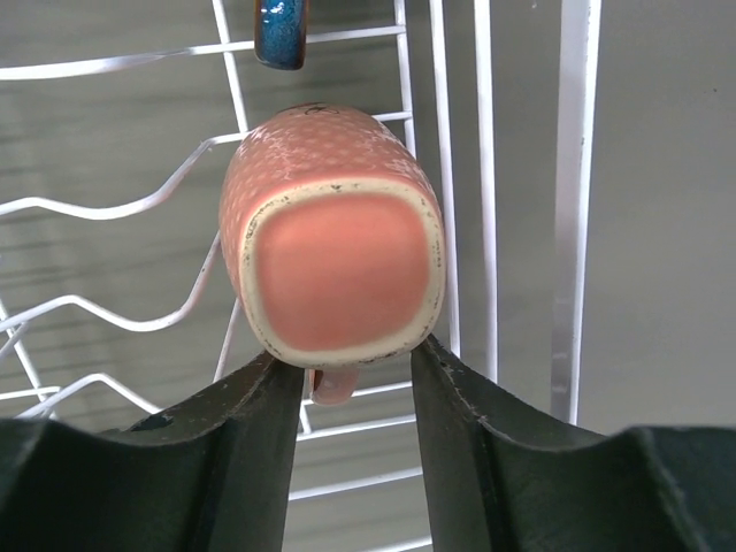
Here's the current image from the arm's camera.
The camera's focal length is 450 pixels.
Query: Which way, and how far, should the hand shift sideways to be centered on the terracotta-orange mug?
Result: left by 0.4 cm
